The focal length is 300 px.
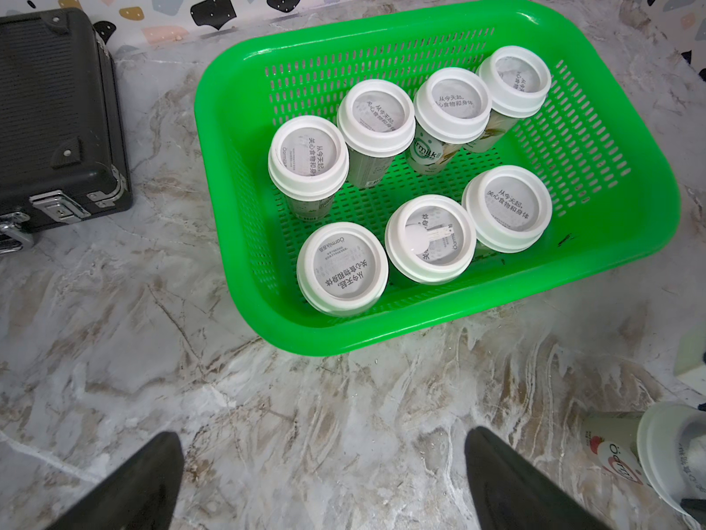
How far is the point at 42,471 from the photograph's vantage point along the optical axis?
0.215m

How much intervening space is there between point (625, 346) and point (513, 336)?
4.63 inches

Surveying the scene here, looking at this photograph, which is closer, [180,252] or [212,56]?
[180,252]

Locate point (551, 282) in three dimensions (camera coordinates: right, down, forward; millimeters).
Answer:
(141, 12, 230)

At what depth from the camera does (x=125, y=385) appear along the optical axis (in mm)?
245

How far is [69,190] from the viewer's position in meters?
0.240

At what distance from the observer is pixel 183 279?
0.923 feet

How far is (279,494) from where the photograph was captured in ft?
0.790

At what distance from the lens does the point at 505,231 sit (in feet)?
0.820

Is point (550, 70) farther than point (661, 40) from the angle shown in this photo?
No

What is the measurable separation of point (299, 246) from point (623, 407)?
0.348m

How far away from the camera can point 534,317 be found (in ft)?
1.072

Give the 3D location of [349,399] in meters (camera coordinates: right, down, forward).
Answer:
(-0.004, 0.117, 0.273)

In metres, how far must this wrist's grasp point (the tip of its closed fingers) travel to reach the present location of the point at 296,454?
0.193

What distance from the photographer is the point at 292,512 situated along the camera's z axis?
0.239 m

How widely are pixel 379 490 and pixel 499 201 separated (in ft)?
0.833

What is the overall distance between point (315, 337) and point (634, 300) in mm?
361

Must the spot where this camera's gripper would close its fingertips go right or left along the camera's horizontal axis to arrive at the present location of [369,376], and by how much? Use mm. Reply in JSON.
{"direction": "right", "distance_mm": 25}

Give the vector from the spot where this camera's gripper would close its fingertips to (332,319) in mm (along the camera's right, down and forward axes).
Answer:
(-7, -13, 137)

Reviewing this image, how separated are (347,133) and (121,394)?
29.6 centimetres

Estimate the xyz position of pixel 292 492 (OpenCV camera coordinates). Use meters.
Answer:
(-0.052, 0.181, 0.243)

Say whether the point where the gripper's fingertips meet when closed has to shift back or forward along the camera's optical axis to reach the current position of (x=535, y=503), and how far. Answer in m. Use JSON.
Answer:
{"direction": "back", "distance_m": 0.027}

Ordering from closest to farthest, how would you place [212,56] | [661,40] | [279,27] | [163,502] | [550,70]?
[163,502]
[550,70]
[212,56]
[279,27]
[661,40]

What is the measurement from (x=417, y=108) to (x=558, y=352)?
0.863ft

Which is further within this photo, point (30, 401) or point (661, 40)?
point (661, 40)

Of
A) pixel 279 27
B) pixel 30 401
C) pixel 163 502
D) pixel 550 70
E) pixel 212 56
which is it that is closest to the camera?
pixel 163 502

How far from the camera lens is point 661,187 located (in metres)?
0.273
